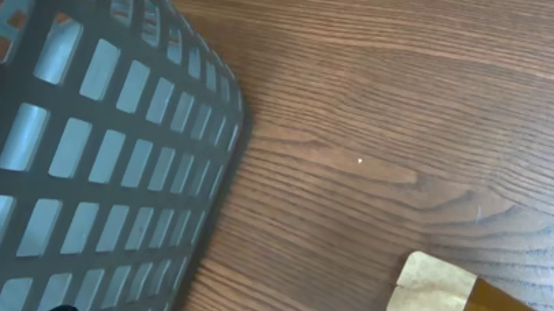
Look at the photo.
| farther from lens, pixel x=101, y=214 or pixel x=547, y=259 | Pixel x=547, y=259. |
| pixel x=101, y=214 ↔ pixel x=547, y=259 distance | 270 millimetres. |
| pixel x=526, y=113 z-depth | 296 millimetres. |
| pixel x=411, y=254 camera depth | 308 millimetres. |
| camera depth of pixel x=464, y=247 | 294 millimetres. |
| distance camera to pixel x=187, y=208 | 298 millimetres. |
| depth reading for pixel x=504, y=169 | 294 millimetres. |
